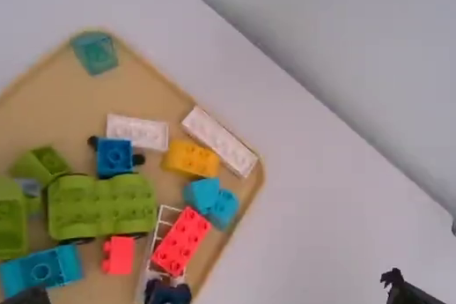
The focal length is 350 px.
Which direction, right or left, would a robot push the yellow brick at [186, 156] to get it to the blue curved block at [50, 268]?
left
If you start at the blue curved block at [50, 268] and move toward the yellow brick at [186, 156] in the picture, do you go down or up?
up
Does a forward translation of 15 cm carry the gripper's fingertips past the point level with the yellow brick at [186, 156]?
no
